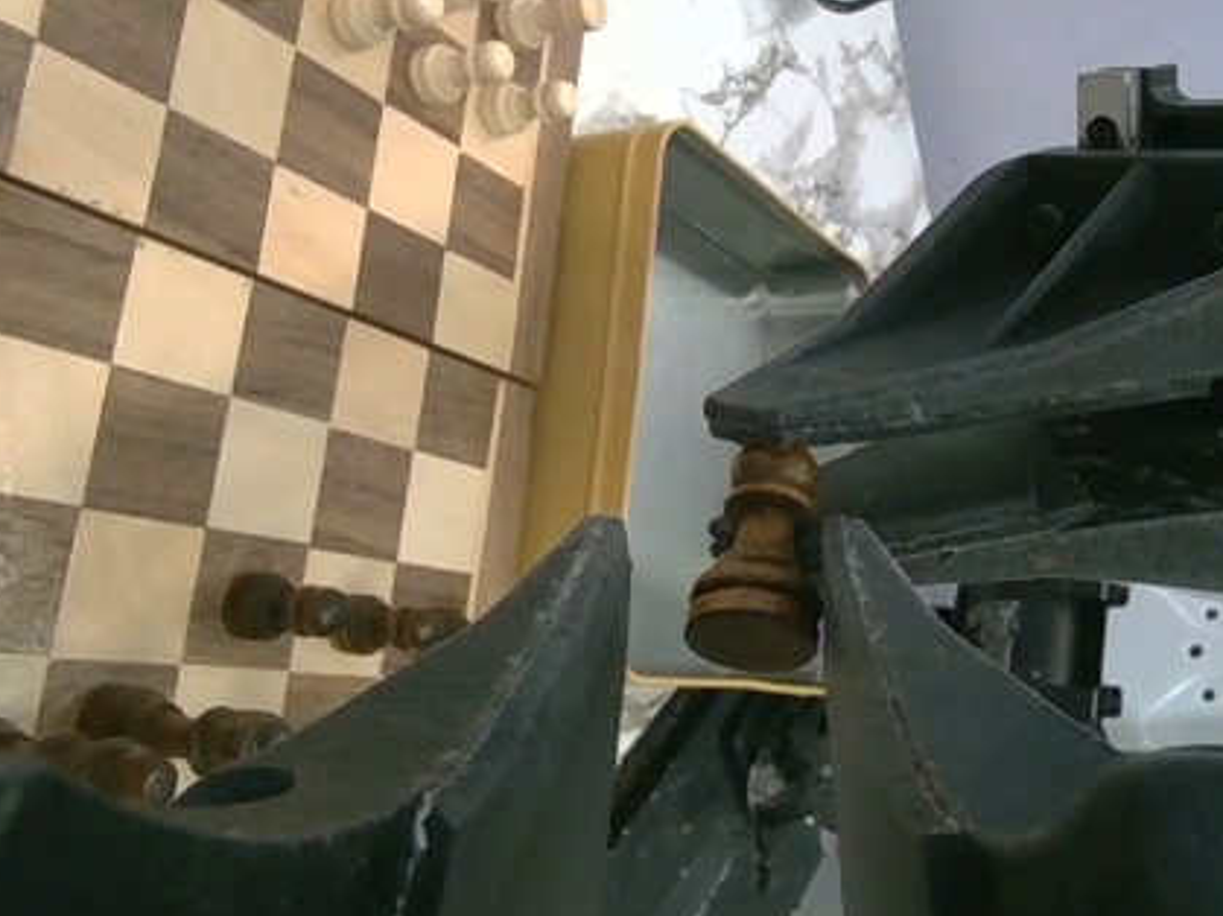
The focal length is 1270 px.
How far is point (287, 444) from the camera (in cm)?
30.1
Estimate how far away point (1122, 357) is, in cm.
15.4
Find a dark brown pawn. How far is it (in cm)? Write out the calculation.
Location: (757, 558)
Edges: (753, 447), (753, 672)
Size in the image = 672 - 447 = 225 px
Actual size ≈ 2.7 cm
Depth = focal length × actual size / size in the image = 1270 × 2.7 / 225 = 15.2 cm
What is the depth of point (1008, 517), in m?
0.16
